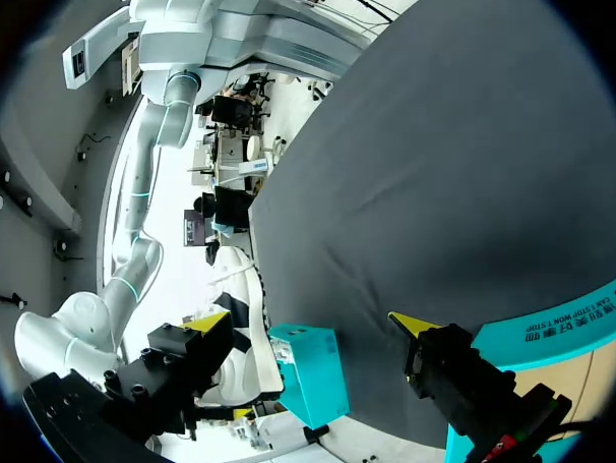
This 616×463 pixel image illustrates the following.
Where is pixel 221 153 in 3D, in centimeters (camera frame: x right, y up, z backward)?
(-140.1, 126.6, -310.6)

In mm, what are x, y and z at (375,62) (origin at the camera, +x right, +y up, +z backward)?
(162, 411, -383)

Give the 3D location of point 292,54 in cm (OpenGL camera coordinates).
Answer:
(-6.1, 66.4, -60.2)

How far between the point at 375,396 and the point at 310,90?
2554 millimetres

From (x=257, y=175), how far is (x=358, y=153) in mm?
3002

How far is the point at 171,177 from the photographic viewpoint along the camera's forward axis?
3103 mm

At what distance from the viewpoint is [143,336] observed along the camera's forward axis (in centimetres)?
217.4

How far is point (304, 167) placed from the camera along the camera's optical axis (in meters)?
0.682

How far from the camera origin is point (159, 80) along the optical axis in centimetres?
47.7

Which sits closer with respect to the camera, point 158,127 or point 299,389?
point 158,127

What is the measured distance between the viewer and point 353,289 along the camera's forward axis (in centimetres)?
49.9

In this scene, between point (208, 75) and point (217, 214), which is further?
point (217, 214)

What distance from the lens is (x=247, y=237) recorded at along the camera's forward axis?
3.448 m

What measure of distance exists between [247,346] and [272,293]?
2.344ft

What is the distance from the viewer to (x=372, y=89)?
1.332 feet

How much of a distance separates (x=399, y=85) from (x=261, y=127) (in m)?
3.611

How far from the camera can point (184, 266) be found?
283.5cm

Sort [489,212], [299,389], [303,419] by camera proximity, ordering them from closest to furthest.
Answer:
[489,212]
[303,419]
[299,389]

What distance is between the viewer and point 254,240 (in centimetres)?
117.4

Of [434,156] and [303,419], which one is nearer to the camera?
[434,156]

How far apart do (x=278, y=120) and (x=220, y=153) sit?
1.028 meters

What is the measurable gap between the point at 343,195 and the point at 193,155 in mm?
3883

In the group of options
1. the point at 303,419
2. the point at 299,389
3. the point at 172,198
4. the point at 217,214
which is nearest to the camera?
the point at 303,419
